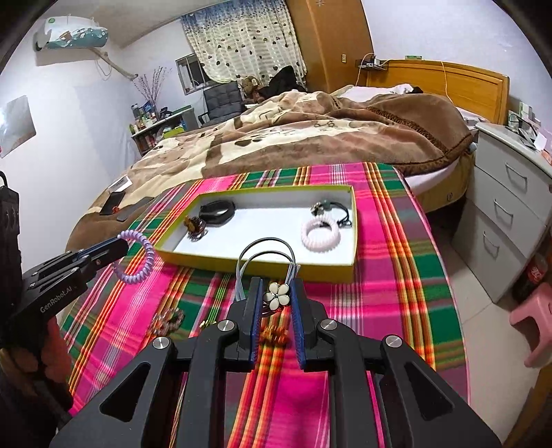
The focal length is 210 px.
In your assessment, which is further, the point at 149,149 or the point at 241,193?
the point at 149,149

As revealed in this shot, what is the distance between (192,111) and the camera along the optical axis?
223.2 centimetres

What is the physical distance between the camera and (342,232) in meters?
0.28

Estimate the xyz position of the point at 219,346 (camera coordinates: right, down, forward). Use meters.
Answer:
(-0.020, 0.041, 0.065)

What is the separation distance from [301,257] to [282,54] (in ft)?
9.04

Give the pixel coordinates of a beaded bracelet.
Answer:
(168, 318)

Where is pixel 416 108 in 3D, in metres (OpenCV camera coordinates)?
(0.579, -0.500, 0.615)

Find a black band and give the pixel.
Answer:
[216,210]

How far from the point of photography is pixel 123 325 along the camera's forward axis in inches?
8.80

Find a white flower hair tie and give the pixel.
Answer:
(276,293)

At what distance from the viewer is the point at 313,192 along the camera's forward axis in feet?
1.06

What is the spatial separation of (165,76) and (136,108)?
21.88 inches

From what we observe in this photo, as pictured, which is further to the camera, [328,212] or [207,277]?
[328,212]

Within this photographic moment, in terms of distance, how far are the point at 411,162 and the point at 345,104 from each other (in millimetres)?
848

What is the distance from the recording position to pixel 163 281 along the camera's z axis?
27.9 centimetres

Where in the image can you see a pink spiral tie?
[321, 235]

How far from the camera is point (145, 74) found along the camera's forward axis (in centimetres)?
182.1

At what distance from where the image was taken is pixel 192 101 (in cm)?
221.8

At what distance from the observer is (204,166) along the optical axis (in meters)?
0.79

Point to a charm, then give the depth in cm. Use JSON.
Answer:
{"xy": [331, 208], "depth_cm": 31.9}

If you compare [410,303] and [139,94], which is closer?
[410,303]

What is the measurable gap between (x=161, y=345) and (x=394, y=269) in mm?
234
